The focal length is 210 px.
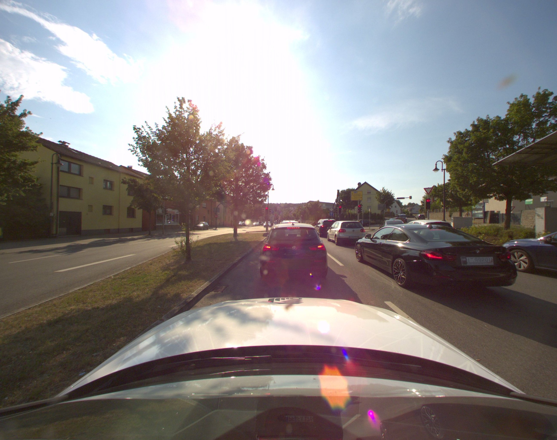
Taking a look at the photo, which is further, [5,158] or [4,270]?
[5,158]

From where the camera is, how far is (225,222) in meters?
62.9

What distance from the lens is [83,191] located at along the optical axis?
65.2ft

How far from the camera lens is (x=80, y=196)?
19.7 m

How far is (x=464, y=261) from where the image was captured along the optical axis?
12.6 feet

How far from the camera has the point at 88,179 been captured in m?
20.4

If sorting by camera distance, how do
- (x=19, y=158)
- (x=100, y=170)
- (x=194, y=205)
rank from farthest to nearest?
(x=194, y=205) > (x=100, y=170) > (x=19, y=158)

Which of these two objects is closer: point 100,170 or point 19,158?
point 19,158

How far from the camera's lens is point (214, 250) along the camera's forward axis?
9.77m

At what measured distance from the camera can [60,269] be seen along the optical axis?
691cm

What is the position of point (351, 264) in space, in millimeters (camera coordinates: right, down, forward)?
(2292, 1518, 6972)

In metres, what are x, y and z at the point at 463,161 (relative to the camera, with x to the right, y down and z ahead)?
(11.15, -3.51, 12.81)

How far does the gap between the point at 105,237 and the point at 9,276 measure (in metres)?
16.2

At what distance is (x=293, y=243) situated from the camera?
5042 millimetres

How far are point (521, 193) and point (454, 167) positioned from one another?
3549 millimetres

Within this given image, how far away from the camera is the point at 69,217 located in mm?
18898

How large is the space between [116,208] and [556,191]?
3615 cm

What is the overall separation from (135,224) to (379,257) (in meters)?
29.7

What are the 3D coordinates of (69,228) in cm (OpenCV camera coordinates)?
(-1936, 91, 1895)

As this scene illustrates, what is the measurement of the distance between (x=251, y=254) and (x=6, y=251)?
13465 mm

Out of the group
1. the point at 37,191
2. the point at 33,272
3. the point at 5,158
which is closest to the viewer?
the point at 33,272

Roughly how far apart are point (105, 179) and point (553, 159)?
3412cm

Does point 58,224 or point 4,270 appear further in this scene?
point 58,224
